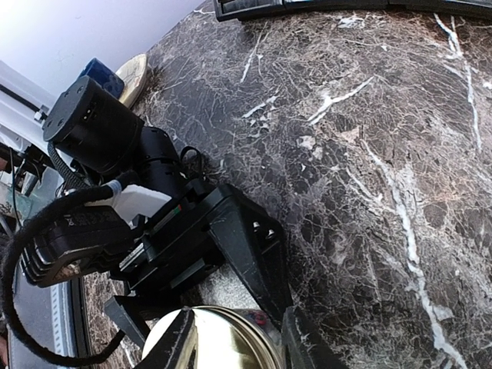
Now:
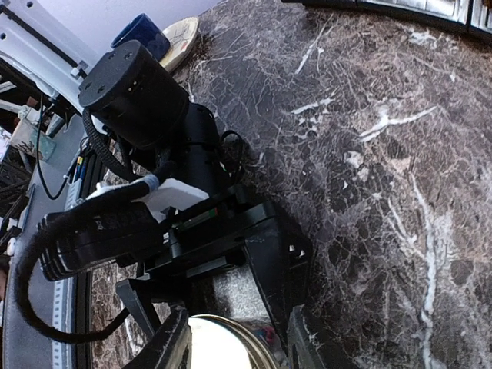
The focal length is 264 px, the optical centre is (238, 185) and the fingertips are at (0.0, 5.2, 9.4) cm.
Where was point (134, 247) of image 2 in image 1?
[104, 241]
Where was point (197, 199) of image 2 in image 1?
[161, 202]
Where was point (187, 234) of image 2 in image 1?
[157, 235]
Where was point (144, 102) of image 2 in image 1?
[99, 127]
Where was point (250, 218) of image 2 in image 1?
[209, 203]
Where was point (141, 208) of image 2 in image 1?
[109, 210]
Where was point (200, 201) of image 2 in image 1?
[164, 204]
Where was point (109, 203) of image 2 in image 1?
[76, 200]
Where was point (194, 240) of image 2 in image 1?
[164, 239]
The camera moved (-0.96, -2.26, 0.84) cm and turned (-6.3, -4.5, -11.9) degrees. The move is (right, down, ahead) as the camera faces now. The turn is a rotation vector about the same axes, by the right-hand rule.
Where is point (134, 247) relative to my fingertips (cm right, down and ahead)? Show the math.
In image 1: (104, 241)
Lens distortion: noticeable, but triangulation still works here
Corrected for the turn = (104, 241) rotated by (6.3, 4.5, 11.9) degrees = (125, 185)
Parallax in y = 185 - 247 = -62 px
Pixels from centre = 185 - 185 = 0 px
Depth = (focal length * move down - pixels from centre * move ahead) / parallax = (264 * (-2.26) - 0 * 0.84) / (-62) = (-596.64 - 0) / (-62) = -596.64 / (-62) = 9.6 cm
Right of the camera: about -4.1 cm
Down from the camera: about 2.5 cm
From the fingertips = (right, down, depth) - fingertips = (-4.1, 2.5, 9.6) - (0.0, 5.2, 9.4) = (-4.1, -2.7, 0.2) cm
Between the fingers? no
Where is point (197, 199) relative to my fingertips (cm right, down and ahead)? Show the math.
In image 1: (161, 202)
Lens distortion: small
Corrected for the turn = (161, 202) rotated by (6.3, 4.5, 11.9) degrees = (184, 159)
Parallax in y = 159 - 199 = -40 px
Pixels from centre = 159 - 185 = -26 px
Depth = (focal length * move down - pixels from centre * move ahead) / parallax = (264 * (-2.26) - (-26) * 0.84) / (-40) = (-596.64 - (-21.84)) / (-40) = -574.8 / (-40) = 14.4 cm
Right of the camera = (x - centre x) * depth / focal length = (197 - 238) * 14.4 / 264 = -2.2 cm
Down from the camera = (y - centre y) * depth / focal length = (199 - 185) * 14.4 / 264 = 0.8 cm
From the fingertips = (right, down, depth) - fingertips = (-2.2, 0.8, 14.4) - (0.0, 5.2, 9.4) = (-2.2, -4.4, 5.0) cm
Between the fingers? no
